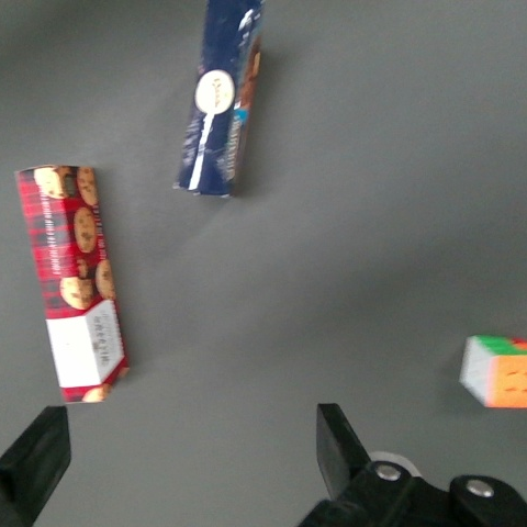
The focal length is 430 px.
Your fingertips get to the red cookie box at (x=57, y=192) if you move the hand fourteen centimetres to the left, eight centimetres up and twenty-six centimetres forward.
